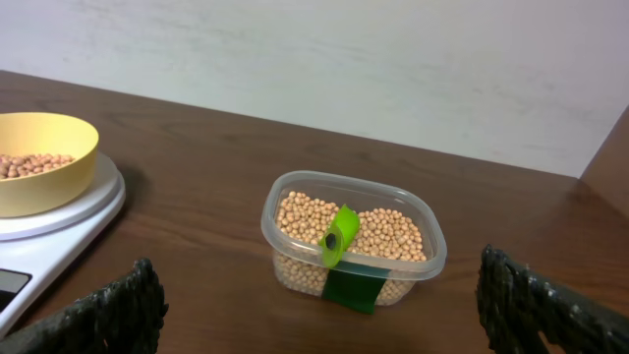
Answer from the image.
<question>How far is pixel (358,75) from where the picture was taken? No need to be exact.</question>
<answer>around 57cm</answer>
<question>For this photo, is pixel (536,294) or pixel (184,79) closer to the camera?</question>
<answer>pixel (536,294)</answer>
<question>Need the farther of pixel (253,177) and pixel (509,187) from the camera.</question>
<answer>pixel (509,187)</answer>
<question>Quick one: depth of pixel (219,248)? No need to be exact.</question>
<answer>around 32cm</answer>
